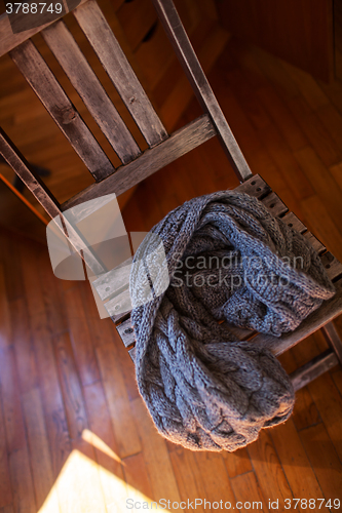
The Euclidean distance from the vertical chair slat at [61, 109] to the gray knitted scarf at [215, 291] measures 45 cm.
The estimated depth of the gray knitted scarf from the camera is 93 cm.
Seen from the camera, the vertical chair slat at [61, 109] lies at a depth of 93 cm.
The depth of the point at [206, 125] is 104 cm.
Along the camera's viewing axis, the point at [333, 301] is 92 cm out.
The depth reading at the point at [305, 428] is 123 cm.
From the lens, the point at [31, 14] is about 84 cm away.
